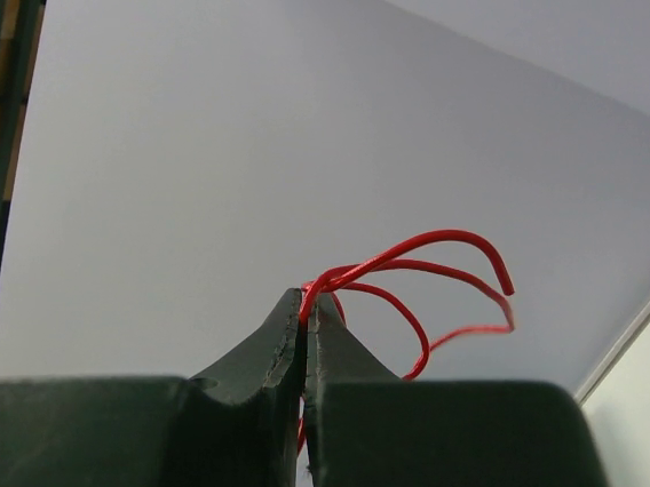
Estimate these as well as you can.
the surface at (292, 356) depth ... 9.1 cm.
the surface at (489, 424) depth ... 3.2 cm.
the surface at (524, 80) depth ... 71.5 cm.
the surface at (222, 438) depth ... 4.4 cm.
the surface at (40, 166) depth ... 90.8 cm.
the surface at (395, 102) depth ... 75.9 cm.
